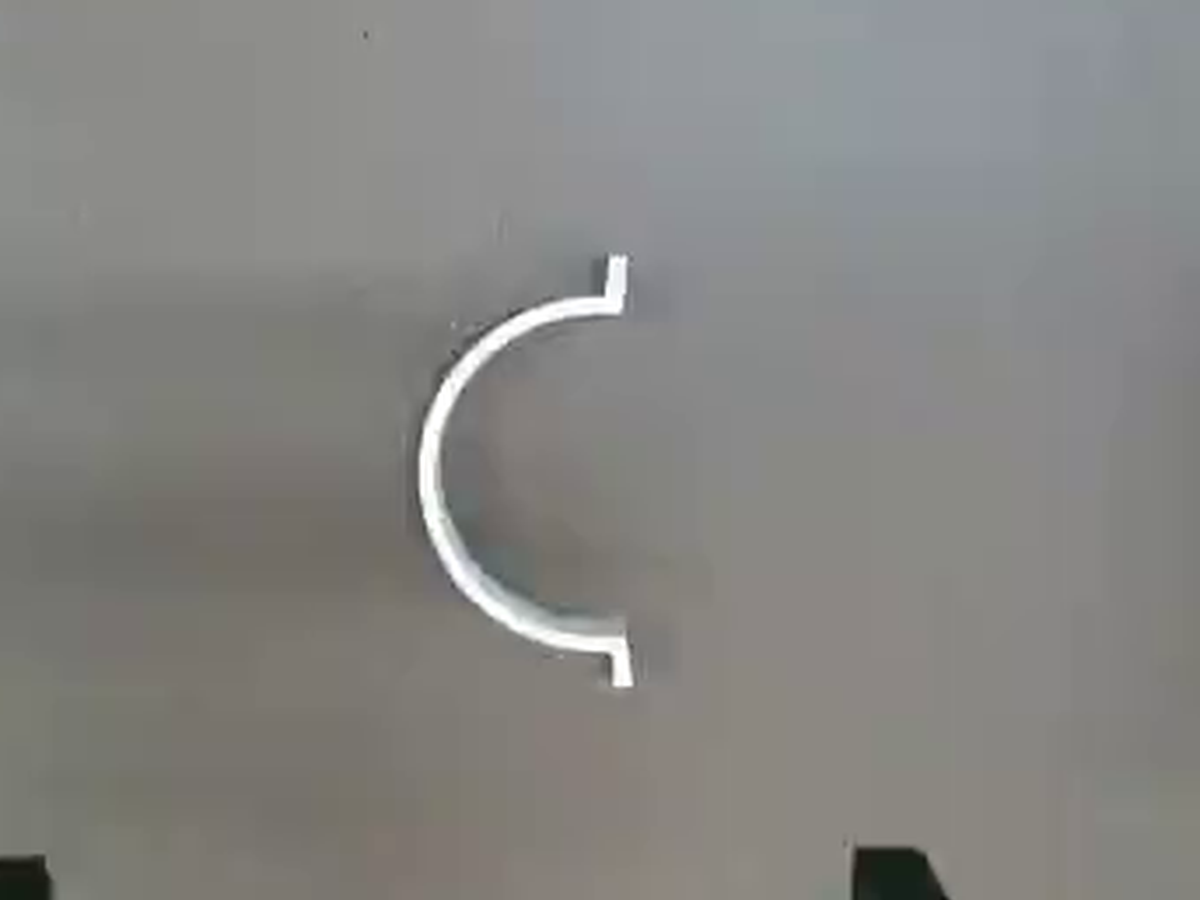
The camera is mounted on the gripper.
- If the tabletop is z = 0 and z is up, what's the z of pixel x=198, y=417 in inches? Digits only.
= 0.0
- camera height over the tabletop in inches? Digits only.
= 24.0
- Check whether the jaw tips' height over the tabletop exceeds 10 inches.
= Yes.
